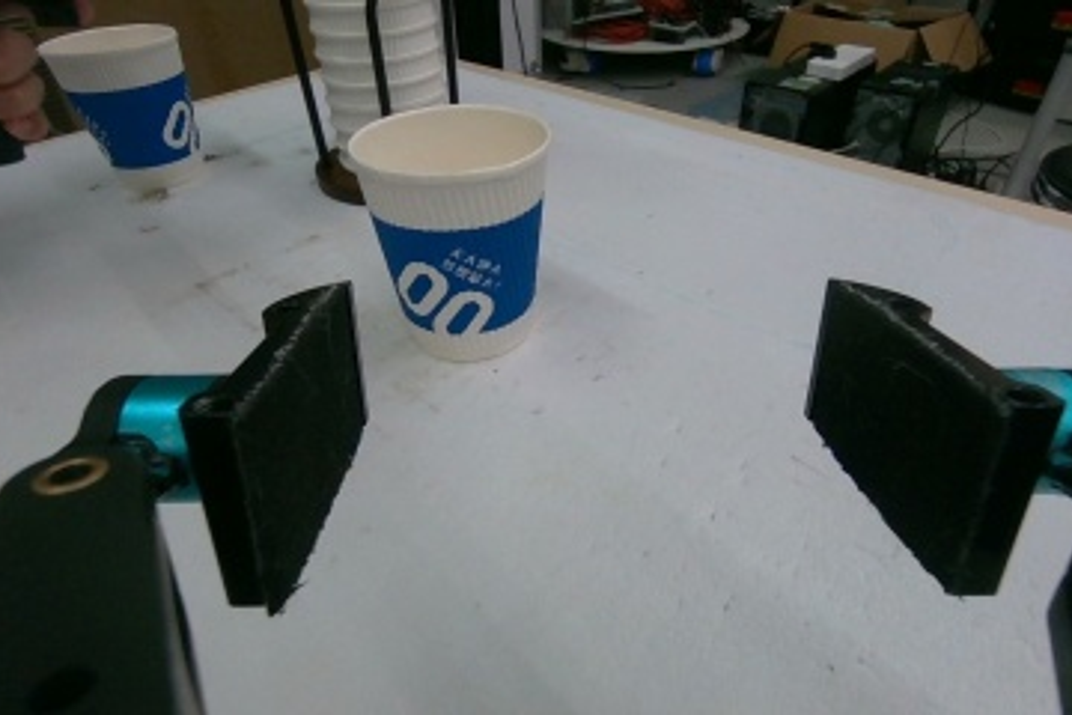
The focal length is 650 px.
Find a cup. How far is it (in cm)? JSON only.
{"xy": [451, 156], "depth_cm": 28.8}
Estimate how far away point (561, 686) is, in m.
0.176
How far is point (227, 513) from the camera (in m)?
0.074
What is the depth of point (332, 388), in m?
0.098
